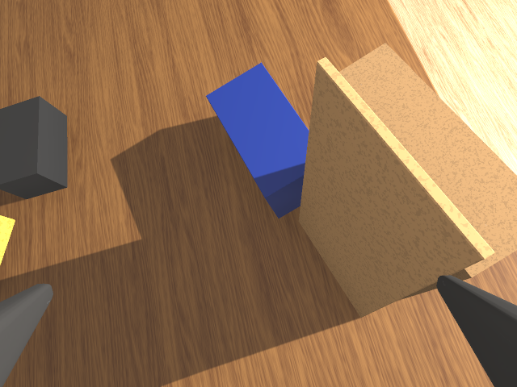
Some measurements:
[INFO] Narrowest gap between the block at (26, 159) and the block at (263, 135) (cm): 18.7
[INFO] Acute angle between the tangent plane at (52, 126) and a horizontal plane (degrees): 90
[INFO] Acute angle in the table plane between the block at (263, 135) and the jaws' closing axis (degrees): 63
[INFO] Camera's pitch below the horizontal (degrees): 67
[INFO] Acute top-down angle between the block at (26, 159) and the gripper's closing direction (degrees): 80
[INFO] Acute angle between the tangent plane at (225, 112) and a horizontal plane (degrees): 0
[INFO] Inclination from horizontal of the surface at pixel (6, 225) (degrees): 90
